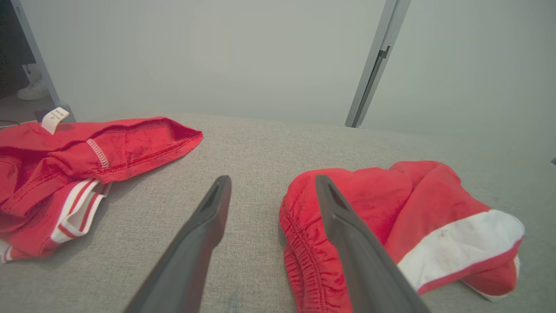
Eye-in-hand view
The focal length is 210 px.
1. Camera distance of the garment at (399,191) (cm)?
About 19.1cm.
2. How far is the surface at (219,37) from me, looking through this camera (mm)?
It's about 522mm away.
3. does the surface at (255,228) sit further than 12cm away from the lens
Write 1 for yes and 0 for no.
1
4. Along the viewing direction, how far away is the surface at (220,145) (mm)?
326mm, roughly.
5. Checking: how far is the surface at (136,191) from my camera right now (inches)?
9.3in from the camera.
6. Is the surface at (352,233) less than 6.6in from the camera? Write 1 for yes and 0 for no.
1
